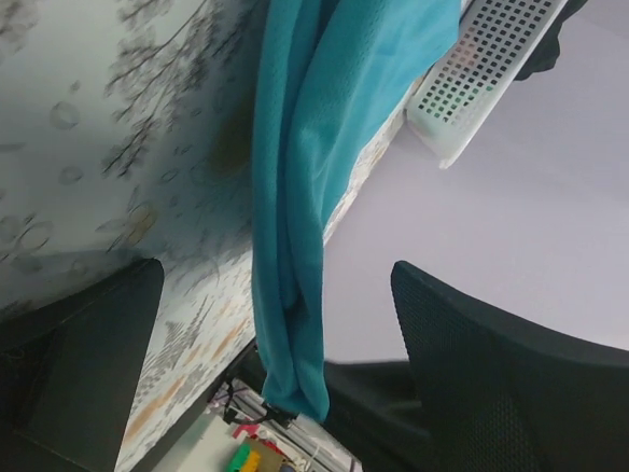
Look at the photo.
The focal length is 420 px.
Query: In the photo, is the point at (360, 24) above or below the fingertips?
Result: Above
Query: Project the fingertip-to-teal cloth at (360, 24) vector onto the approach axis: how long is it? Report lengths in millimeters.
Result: 29 mm
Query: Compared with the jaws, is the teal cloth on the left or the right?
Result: Right
